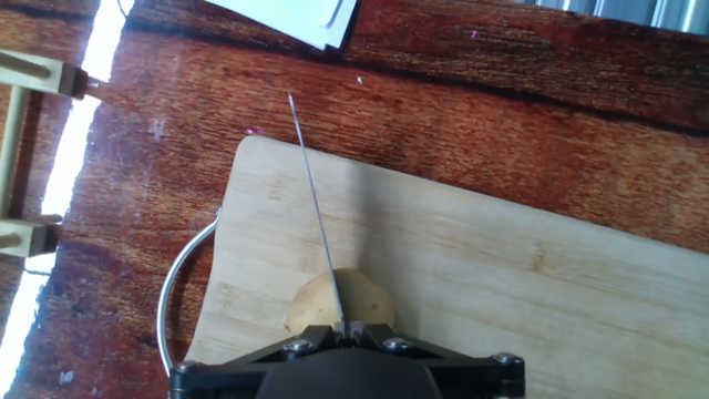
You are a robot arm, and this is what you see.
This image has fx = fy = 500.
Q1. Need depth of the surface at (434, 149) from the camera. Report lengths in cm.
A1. 33.6 centimetres.

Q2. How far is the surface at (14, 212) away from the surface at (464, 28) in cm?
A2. 33.1 centimetres.

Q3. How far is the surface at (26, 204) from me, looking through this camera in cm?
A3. 34.5 centimetres.

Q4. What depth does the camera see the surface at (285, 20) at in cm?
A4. 33.5 centimetres.

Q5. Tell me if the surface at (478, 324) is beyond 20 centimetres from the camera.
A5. Yes.

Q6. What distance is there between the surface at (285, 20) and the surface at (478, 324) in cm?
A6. 23.5 centimetres.

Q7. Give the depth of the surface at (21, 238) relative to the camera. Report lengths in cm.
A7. 33.0 centimetres.

